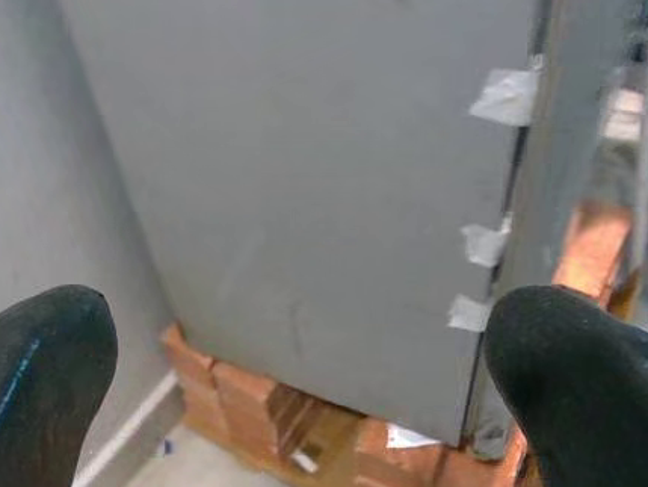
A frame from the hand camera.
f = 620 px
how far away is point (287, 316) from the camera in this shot 68.8cm
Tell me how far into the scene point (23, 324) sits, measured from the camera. 7.5cm
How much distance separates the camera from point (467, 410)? 65.1cm
